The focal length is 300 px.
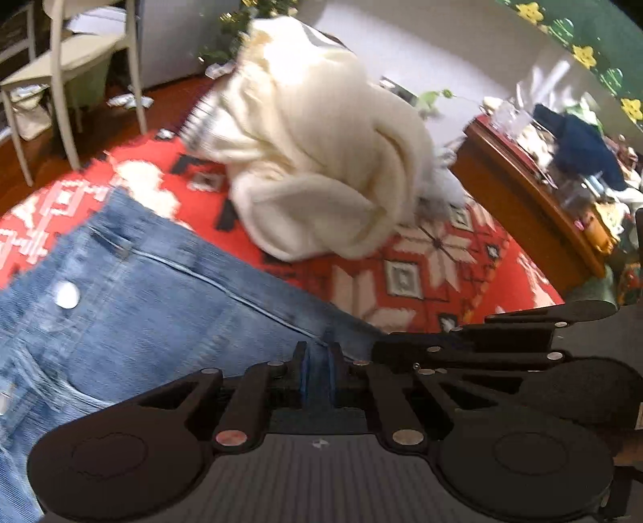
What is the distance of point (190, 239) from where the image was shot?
0.584ft

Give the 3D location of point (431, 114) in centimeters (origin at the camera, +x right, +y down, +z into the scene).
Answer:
(38.0, -57.9, 87.7)

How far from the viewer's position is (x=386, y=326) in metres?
0.198

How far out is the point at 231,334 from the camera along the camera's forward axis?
157 mm

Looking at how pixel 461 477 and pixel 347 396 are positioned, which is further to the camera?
pixel 347 396

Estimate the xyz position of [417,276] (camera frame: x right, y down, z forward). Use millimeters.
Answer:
(76, -4, 230)

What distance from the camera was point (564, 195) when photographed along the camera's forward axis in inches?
20.08

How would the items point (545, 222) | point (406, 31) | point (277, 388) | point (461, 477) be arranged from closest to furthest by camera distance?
point (461, 477)
point (277, 388)
point (545, 222)
point (406, 31)

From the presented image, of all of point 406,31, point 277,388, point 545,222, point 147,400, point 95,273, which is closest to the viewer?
point 147,400

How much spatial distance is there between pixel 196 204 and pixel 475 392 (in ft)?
0.684

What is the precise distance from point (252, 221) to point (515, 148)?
25.02 inches

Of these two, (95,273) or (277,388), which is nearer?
(277,388)

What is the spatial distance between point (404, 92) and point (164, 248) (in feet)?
3.478

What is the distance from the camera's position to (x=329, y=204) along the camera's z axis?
19.0cm

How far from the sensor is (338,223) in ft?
0.651

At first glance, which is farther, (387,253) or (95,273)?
(387,253)

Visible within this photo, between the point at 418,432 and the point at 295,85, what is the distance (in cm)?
18.6

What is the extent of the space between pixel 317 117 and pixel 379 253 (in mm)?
113

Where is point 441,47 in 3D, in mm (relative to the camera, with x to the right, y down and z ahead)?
(386, -759, 695)

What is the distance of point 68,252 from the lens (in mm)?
142

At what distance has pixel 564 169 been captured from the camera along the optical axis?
48.6 centimetres

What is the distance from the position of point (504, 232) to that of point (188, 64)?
5.035 ft

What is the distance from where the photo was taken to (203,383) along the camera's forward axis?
83 millimetres
